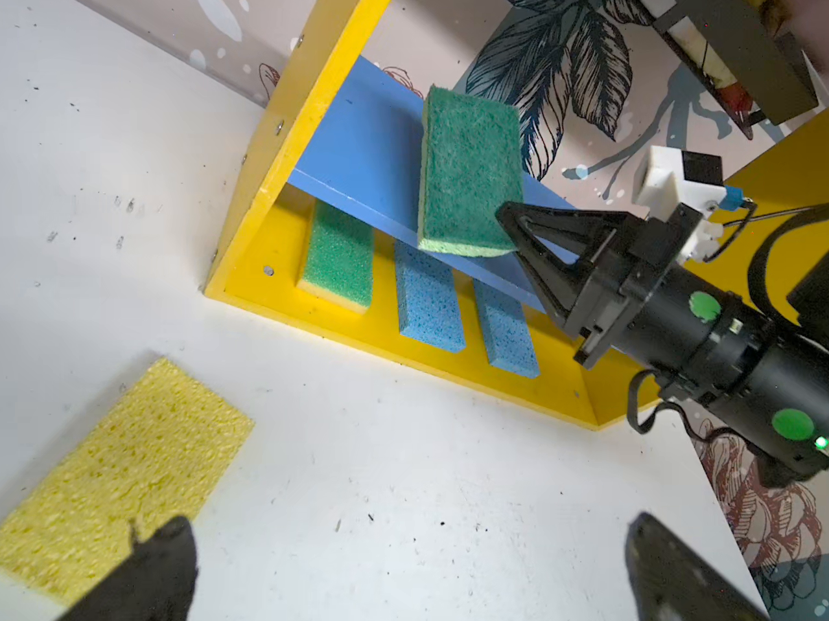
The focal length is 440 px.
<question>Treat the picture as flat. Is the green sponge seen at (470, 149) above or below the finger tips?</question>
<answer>above</answer>
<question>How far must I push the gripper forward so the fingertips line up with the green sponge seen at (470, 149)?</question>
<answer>27.8 centimeters</answer>
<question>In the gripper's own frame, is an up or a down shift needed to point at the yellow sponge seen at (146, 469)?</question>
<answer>down</answer>
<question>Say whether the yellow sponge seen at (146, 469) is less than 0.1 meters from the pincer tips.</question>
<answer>no</answer>
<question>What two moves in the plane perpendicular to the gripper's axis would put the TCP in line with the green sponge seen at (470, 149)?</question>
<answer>5.1 centimeters right and 2.5 centimeters up</answer>
